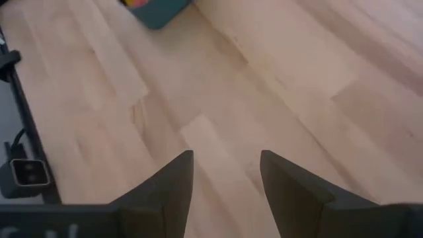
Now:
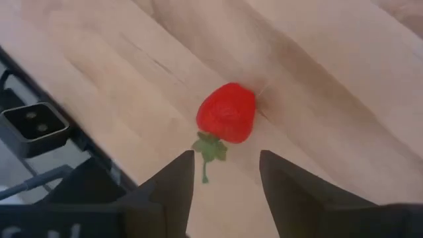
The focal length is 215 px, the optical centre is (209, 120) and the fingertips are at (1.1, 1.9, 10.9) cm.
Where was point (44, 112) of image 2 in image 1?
[38, 167]
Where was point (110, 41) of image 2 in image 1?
[109, 138]
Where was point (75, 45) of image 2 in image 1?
[86, 132]
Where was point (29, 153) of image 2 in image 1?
[12, 194]
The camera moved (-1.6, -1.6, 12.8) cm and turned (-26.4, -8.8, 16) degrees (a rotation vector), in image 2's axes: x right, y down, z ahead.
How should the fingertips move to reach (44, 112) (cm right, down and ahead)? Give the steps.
Same point in image 1: (38, 167)
Lens distortion: small
Without the rotation = (38, 167) rotated by (26.4, 8.8, -16) degrees = (95, 104)
Disparity in x = 95 − 44 = 51 px
Pixels from centre = 95 − 209 = -114 px
Depth = (focal length × move right − pixels from centre × move ahead) / disparity = (215 × (-1.6) − (-114) × 12.8) / 51 = (-344 − (-1459.2)) / 51 = 1115.2 / 51 = 21.9 cm
Right of the camera ≈ -17.0 cm
Down from the camera ≈ -0.9 cm
Offset = (right, down, depth) − fingertips = (-17.0, -0.9, 21.9) − (1.1, 1.9, 10.9) = (-18.1, -2.8, 11.0) cm
Would closing now pinch that exact spot? no
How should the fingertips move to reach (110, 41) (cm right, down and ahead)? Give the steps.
Same point in image 1: (109, 138)
Lens distortion: small
Without the rotation = (109, 138) rotated by (26.4, 8.8, -16) degrees = (138, 61)
Disparity in x = 138 − 110 = 28 px
Pixels from centre = 138 − 209 = -71 px
Depth = (focal length × move right − pixels from centre × move ahead) / disparity = (215 × (-1.6) − (-71) × 12.8) / 28 = (-344 − (-908.8)) / 28 = 564.8 / 28 = 20.2 cm
Right of the camera = (x − centre x) × depth / focal length = (110 − 209) × 20.2 / 215 = -9.3 cm
Down from the camera = (y − centre y) × depth / focal length = (41 − 120) × 20.2 / 215 = -7.4 cm
Offset = (right, down, depth) − fingertips = (-9.3, -7.4, 20.2) − (1.1, 1.9, 10.9) = (-10.4, -9.3, 9.3) cm
Would closing now pinch that exact spot? no
